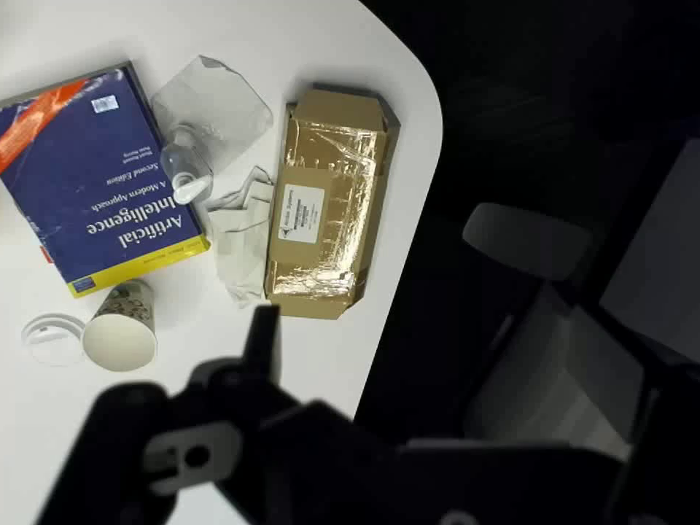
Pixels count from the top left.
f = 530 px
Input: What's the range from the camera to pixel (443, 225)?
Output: 1283 millimetres
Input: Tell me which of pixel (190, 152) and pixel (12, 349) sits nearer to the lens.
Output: Pixel (190, 152)
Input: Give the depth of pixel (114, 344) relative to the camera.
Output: 652 millimetres
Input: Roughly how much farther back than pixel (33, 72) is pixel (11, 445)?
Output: 214 millimetres
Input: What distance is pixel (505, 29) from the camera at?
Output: 1448 millimetres
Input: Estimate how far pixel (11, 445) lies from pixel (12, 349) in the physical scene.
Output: 182 millimetres
